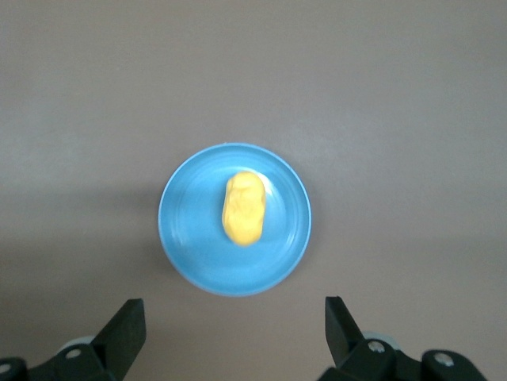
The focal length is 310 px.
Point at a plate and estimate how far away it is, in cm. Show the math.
Pixel: (223, 267)
Opposite edges: (158, 219), (310, 219)
Apparent span = 310 - 158 = 152 px
Actual span ≈ 20.1 cm
Depth = focal length · actual span / apparent span = 310 · 20.1 / 152 = 41.0 cm
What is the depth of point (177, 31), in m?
0.409
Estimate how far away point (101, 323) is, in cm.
43.1
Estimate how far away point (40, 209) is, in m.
0.421
